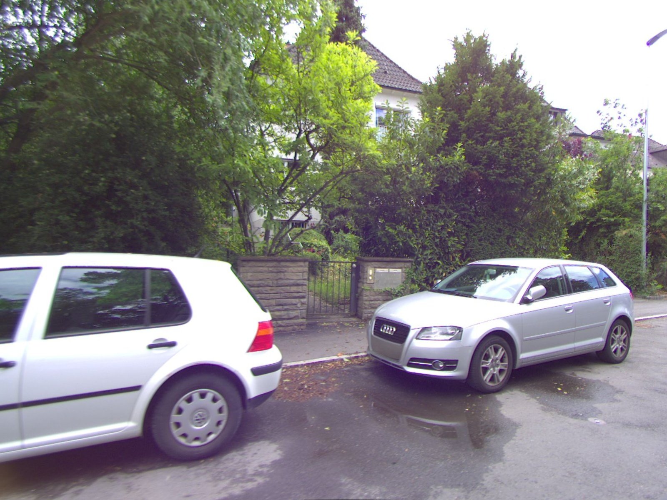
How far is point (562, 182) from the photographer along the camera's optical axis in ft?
30.3

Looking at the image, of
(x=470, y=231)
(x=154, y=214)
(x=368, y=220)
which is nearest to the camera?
(x=154, y=214)

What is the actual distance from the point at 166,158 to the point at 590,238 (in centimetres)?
1471

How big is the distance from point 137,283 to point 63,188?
363cm

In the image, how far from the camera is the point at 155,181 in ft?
21.6

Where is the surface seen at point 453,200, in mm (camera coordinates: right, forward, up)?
(2529, 8532, 1001)

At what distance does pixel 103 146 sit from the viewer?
228 inches

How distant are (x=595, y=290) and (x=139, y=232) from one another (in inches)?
258

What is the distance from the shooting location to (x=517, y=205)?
30.8 ft

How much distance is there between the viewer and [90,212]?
5.97 meters

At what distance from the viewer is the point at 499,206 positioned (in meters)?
9.09

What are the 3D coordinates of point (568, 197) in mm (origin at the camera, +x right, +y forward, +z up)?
(5299, 9022, 1138)

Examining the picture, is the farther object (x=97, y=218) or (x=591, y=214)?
(x=591, y=214)

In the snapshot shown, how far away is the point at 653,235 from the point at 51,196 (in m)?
16.9

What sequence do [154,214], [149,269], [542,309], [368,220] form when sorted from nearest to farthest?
[149,269] < [542,309] < [154,214] < [368,220]

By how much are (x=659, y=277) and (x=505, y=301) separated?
1284 centimetres

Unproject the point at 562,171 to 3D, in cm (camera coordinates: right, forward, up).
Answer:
(504, 880, 165)

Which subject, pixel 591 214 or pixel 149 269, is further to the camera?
pixel 591 214

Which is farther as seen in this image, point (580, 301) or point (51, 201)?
point (51, 201)

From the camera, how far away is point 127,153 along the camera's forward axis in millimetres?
6044

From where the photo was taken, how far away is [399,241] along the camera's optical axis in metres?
8.10

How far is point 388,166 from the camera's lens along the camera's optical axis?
785cm

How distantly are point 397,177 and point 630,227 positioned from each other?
856 cm
